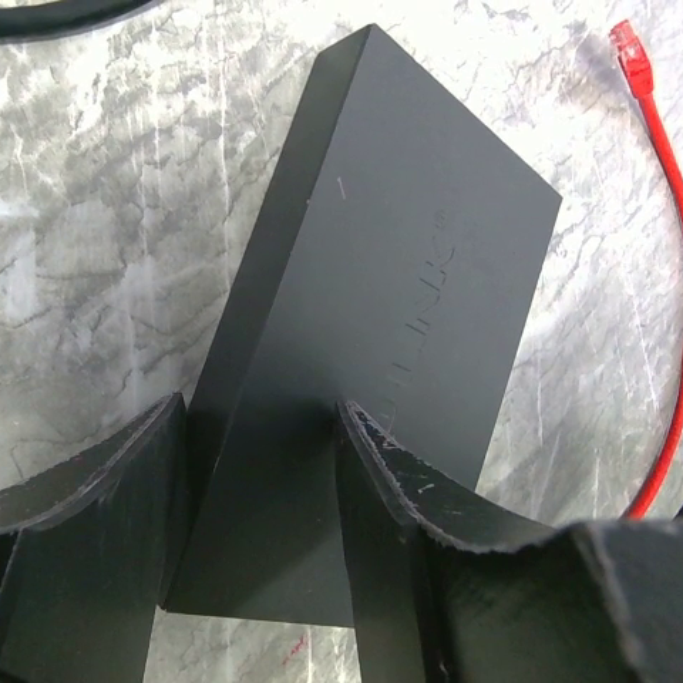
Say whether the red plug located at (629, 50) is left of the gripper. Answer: no
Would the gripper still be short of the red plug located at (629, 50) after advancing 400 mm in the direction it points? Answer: no
